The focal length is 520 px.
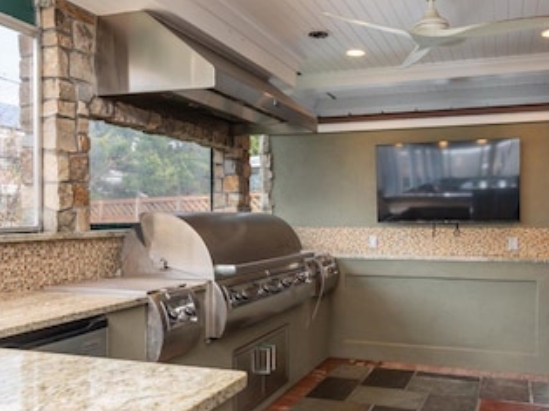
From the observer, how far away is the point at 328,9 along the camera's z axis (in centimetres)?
329

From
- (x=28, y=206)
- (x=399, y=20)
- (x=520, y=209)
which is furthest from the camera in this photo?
(x=520, y=209)

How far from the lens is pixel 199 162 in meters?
4.13

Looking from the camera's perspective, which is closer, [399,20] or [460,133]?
[399,20]

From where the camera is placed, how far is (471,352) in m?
4.13

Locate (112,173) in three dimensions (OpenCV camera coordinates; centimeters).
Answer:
(-94, -19, 327)

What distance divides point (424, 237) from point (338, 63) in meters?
1.66

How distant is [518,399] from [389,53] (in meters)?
2.73

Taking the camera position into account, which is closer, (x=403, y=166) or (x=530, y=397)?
(x=530, y=397)

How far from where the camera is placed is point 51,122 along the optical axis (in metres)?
2.76

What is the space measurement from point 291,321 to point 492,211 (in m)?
1.84

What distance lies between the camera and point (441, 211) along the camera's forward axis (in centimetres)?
424

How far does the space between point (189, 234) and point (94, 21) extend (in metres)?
1.24

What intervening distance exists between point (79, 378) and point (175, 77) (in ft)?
6.42

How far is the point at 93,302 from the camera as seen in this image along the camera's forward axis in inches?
84.9

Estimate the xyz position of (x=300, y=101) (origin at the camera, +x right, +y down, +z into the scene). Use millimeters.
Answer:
(298, -1072, 5444)

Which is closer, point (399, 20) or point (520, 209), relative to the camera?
point (399, 20)

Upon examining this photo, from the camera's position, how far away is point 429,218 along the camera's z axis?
14.1 ft

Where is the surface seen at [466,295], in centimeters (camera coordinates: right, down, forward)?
(160, 74, 417)

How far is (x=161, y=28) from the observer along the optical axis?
2.87 m

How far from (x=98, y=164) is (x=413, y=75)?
2.63m

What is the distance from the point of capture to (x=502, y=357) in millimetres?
4024

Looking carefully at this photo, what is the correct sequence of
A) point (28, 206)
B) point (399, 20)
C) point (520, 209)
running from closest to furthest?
point (28, 206) < point (399, 20) < point (520, 209)
